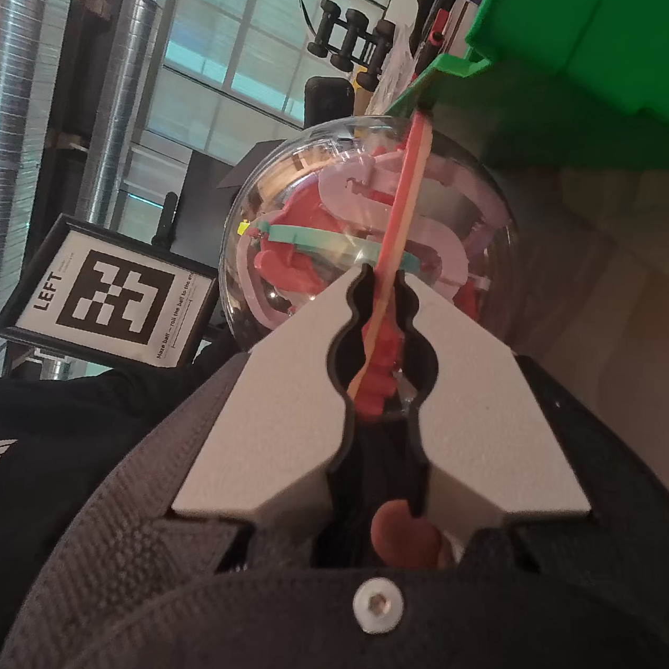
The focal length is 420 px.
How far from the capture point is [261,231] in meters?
0.163

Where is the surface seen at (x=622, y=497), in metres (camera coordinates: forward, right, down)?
(0.062, 0.045, 0.025)

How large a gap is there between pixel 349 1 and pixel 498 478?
227.16 inches

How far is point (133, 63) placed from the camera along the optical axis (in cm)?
411.0

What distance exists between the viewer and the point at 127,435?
1.377ft

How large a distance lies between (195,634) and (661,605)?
56 millimetres

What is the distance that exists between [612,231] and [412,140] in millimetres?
101

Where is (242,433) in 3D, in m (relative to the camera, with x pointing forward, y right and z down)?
(0.079, -0.016, 0.017)

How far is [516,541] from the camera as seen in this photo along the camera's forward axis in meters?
0.060

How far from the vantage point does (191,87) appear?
485.5 cm

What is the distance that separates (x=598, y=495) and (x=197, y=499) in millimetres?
62

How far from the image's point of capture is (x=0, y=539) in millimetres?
314

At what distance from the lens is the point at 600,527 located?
0.194 feet

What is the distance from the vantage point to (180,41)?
4.682m

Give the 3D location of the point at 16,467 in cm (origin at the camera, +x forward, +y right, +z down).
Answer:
(36.3, -23.8, 9.9)

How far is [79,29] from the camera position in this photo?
153.12 inches
